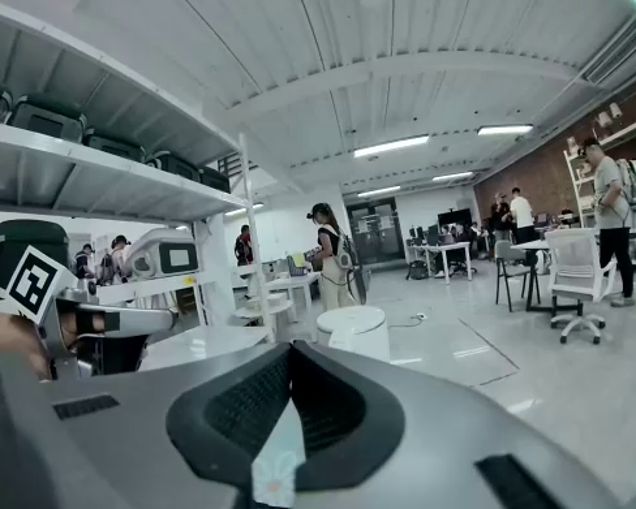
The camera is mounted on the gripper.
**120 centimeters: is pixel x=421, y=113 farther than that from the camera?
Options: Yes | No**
Yes

